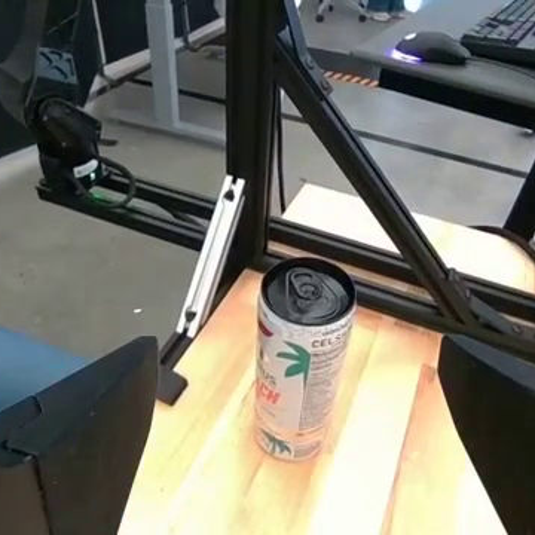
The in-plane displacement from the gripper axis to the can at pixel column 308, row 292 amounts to 0.02 m to the right and 0.05 m down.
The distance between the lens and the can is 0.28 m.
